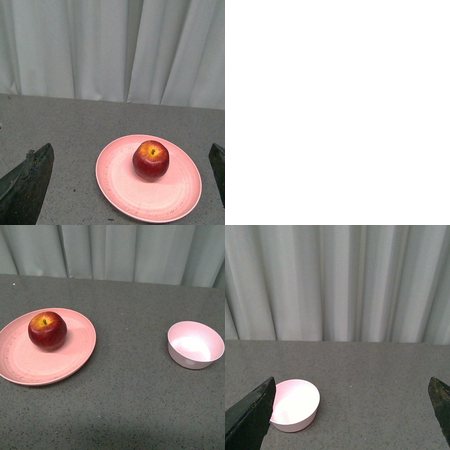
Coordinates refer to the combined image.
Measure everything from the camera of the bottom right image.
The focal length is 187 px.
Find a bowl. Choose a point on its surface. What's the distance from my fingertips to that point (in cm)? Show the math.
Where the fingertips would meet: at (347, 381), depth: about 10.0 cm
Bowl: at (295, 403), depth: about 44.9 cm
Forward = object depth - fingertip depth = 44.9 - 10.0 = 34.9 cm
Right of the fingertips: about -9.8 cm
Down from the fingertips: about 13.1 cm
Total distance = sqrt(forward^2 + right^2 + down^2) = sqrt(34.9^2 + (-9.8)^2 + 13.1^2) = 38.5 cm
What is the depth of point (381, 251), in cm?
55.2
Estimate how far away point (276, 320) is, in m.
0.676
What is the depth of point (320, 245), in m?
0.554
